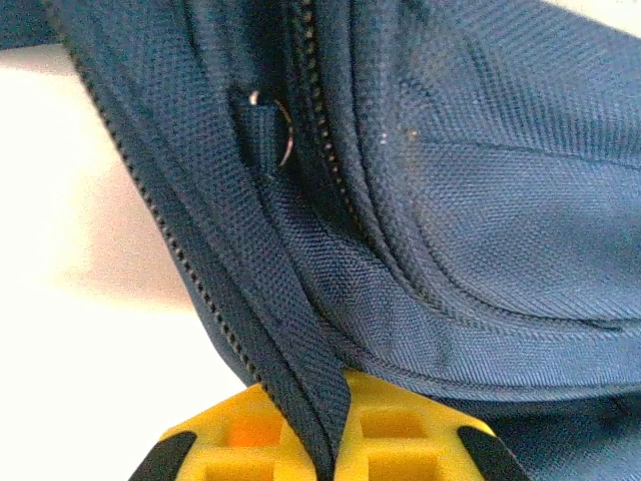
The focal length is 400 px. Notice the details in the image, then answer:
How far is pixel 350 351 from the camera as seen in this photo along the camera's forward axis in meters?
0.100

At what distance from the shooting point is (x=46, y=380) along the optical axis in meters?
0.122

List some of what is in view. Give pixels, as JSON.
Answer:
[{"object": "small metal ring", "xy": [281, 135]}]

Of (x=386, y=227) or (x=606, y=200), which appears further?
(x=606, y=200)

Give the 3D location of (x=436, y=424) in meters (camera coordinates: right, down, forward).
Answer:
(0.019, 0.030, 0.064)

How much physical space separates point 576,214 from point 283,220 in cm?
8.8

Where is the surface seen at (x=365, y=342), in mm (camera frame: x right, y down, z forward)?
(11, 26, 101)

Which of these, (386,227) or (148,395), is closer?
(386,227)

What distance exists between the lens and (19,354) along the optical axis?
118mm

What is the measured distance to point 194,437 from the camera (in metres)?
0.062

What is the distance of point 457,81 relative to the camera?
0.097 m

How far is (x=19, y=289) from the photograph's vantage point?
0.381 feet

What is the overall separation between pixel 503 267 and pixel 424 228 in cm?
2.9

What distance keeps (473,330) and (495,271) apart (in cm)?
1.8

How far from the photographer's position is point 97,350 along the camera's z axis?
0.416 ft

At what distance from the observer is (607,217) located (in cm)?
12.0

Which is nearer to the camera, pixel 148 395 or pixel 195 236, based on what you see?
pixel 195 236
